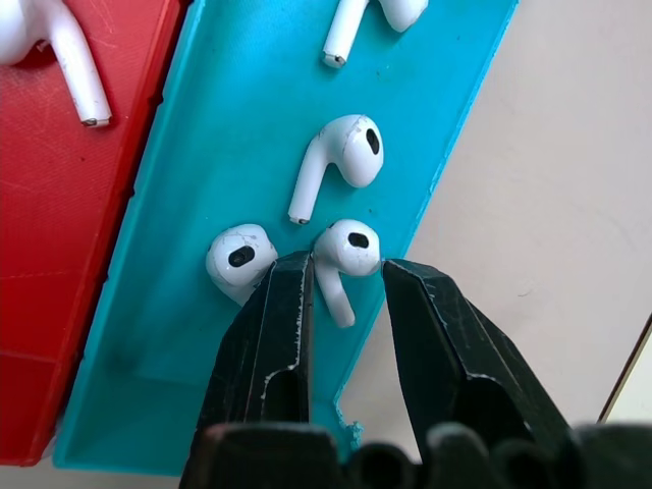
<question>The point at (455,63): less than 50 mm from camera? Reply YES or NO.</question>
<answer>NO</answer>
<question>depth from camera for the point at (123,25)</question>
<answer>Roughly 84 mm.</answer>
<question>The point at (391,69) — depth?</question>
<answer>Looks like 104 mm.</answer>
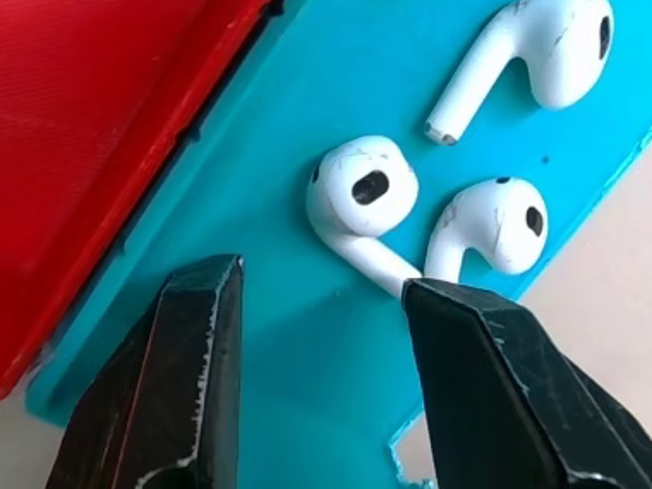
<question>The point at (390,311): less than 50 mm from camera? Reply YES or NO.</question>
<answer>NO</answer>
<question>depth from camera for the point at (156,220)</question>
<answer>Roughly 75 mm.</answer>
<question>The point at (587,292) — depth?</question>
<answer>Looks like 138 mm.</answer>
